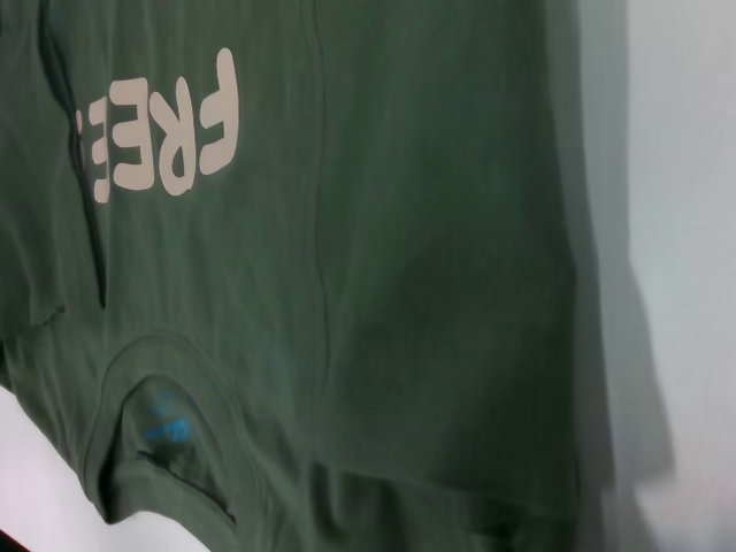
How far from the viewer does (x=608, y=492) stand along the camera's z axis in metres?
0.182

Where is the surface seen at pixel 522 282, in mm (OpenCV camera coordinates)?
(40, 1, 186)

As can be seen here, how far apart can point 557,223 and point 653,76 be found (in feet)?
0.137

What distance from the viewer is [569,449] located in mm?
187

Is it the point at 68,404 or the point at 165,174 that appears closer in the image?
the point at 165,174

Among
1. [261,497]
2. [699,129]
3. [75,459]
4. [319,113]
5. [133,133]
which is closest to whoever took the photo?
[699,129]

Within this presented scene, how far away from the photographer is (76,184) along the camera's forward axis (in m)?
0.410

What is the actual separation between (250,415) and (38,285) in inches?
8.94

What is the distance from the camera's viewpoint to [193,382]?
0.335 m

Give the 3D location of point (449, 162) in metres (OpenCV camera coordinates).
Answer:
(0.021, -0.033, 0.194)

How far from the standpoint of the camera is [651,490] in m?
0.174

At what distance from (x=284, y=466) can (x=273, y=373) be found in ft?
0.123

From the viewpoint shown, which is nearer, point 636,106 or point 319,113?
point 636,106

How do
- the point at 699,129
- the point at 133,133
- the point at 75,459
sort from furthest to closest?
the point at 75,459 > the point at 133,133 > the point at 699,129

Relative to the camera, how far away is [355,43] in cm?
21.9

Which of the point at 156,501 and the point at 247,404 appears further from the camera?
the point at 156,501

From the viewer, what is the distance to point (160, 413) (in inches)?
14.31

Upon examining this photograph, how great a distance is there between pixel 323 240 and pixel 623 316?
0.368 ft

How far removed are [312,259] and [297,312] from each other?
0.078 feet

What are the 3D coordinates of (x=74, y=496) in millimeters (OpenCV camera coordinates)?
(-201, 145, 472)

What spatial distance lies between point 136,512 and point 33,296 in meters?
0.161

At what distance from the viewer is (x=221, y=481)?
32.4cm

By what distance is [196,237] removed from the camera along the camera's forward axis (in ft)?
1.031
